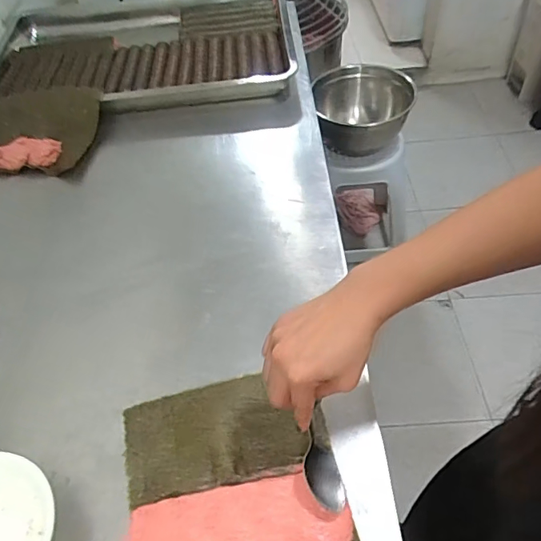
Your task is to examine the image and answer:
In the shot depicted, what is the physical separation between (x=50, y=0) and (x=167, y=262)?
102.6 cm

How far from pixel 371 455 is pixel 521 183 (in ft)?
0.92

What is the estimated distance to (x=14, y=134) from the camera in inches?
30.33

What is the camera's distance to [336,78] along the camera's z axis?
129.9 cm

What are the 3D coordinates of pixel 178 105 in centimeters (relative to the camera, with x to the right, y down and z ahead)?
(-16.0, -28.8, 83.1)

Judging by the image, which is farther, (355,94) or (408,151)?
(408,151)

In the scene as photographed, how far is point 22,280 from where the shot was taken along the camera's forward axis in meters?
0.62

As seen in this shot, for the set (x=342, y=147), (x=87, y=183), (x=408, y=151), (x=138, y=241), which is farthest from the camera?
(x=408, y=151)

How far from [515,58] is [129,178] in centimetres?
193.0

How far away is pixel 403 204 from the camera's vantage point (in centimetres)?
175.9

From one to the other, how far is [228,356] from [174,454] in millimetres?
121

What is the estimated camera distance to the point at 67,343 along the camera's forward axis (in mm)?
565

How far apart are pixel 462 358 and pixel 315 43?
0.97 m

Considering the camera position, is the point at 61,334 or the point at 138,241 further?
the point at 138,241

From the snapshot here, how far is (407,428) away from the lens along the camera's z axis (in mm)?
1237

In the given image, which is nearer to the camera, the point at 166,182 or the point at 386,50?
the point at 166,182

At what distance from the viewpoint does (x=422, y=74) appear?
2.16 metres

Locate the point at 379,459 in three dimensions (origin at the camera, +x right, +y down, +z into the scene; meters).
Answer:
(0.106, 0.184, 0.459)

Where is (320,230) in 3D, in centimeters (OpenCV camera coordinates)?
(6.7, -5.3, 64.4)

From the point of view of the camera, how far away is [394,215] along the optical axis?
175.8 centimetres

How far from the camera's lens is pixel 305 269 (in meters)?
0.61

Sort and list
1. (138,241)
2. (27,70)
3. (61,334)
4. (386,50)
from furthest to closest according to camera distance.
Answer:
1. (386,50)
2. (27,70)
3. (138,241)
4. (61,334)

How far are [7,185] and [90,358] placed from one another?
0.37 metres
